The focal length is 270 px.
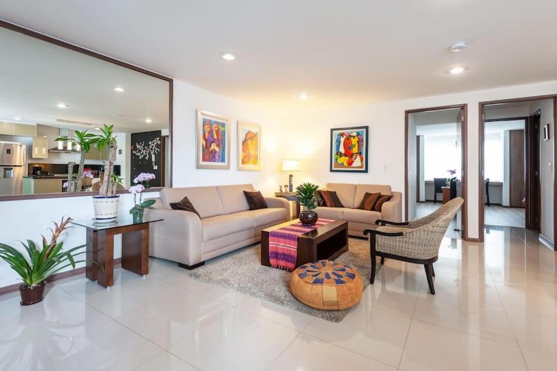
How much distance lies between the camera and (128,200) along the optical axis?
3.35 metres

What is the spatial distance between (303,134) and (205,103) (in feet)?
7.67

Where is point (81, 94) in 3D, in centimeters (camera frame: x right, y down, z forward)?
(-215, -100, 297)

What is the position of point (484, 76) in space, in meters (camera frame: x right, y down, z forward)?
(2.75, -1.45, 3.62)

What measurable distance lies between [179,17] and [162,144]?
6.05 feet

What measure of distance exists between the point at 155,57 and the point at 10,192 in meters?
1.94

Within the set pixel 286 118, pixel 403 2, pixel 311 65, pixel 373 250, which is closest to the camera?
pixel 403 2

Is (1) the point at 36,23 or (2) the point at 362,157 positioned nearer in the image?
(1) the point at 36,23

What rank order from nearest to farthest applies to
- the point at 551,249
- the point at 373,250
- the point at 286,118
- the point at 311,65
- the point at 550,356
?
1. the point at 550,356
2. the point at 373,250
3. the point at 311,65
4. the point at 551,249
5. the point at 286,118

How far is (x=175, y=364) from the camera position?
1548mm

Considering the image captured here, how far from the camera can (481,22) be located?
2338 mm

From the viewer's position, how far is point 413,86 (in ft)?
13.3

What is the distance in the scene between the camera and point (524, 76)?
365 cm

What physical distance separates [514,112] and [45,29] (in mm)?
7754

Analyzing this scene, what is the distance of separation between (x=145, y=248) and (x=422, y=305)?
2658 mm

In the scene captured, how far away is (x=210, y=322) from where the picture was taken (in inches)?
77.6

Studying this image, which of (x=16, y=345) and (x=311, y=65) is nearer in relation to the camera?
(x=16, y=345)

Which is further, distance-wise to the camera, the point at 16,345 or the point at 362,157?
the point at 362,157

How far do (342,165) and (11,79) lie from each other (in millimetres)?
4770

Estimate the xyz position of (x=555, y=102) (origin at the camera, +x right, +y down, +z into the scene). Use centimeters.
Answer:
(397, -119, 391)

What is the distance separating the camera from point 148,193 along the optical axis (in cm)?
357

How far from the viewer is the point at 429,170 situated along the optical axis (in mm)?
10141

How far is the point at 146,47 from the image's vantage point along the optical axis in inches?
112
